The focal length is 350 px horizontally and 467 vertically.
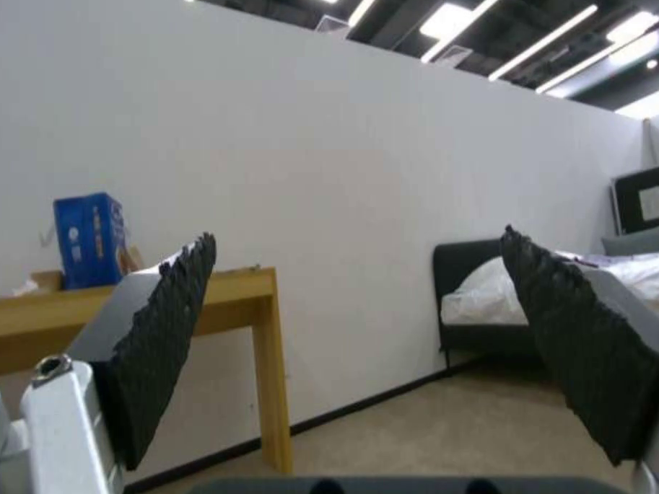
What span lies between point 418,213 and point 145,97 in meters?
2.011

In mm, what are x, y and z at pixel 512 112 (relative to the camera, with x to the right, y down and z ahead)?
(1920, -1055, 3662)

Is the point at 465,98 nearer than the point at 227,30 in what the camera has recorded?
No

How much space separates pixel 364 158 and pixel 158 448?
1.914 metres

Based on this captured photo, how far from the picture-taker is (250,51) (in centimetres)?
227.7

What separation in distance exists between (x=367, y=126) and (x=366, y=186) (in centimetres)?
35.4

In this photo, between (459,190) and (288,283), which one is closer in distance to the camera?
(288,283)

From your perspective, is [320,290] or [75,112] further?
[320,290]

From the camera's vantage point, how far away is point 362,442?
6.304 ft

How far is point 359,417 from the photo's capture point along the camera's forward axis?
2298 mm

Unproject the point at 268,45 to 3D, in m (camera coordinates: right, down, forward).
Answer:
(-0.407, -1.010, 2.349)

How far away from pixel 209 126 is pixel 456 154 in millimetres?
2142

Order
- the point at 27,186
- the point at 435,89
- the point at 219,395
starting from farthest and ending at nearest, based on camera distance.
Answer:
the point at 435,89 > the point at 219,395 > the point at 27,186

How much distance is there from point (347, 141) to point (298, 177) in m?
0.469

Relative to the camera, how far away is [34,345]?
5.108ft

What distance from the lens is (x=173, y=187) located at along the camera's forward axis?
6.461 ft

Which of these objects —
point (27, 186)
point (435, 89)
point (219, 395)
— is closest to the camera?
point (27, 186)

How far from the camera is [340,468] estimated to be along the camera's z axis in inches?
66.05

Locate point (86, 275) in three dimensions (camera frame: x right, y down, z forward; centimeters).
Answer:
(-99.4, 8.6, 144.0)

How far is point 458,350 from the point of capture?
2.769 metres

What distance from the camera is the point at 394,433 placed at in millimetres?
1977

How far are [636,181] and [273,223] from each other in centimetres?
477.0

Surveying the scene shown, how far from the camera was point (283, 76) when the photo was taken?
7.808 ft
